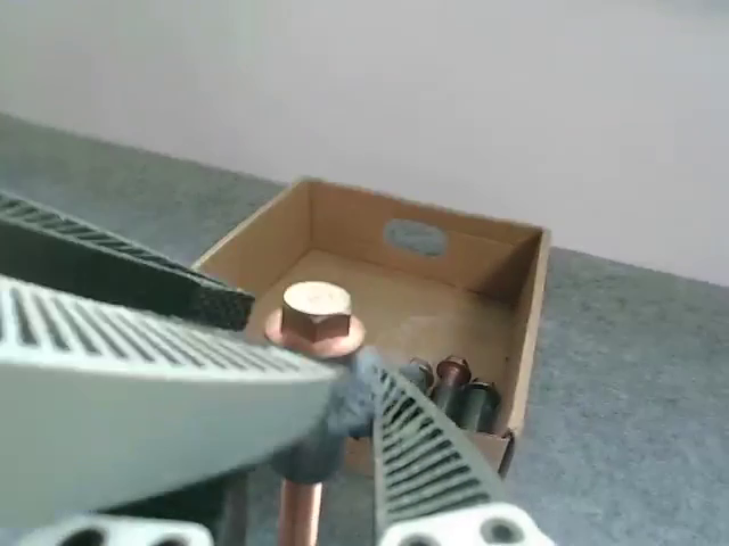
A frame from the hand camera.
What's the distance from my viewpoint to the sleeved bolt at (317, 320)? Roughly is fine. approximately 109 millimetres
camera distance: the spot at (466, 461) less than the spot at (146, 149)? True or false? true
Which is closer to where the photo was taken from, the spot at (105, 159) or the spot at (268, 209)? the spot at (268, 209)
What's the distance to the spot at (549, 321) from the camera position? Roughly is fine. approximately 377 millimetres
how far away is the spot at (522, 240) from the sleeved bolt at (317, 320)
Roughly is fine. approximately 284 millimetres
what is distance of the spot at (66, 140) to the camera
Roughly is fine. approximately 624 millimetres
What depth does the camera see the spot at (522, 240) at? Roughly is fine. approximately 363 millimetres
